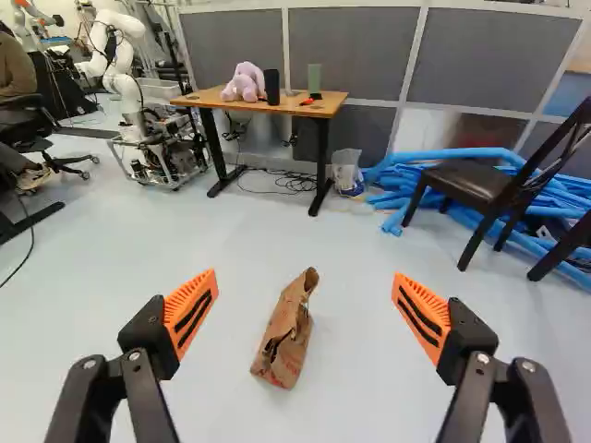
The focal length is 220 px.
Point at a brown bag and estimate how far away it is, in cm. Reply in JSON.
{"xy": [278, 364], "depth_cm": 69.8}
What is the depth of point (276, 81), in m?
1.199
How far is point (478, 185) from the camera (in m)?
1.146
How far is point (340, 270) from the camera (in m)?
1.264
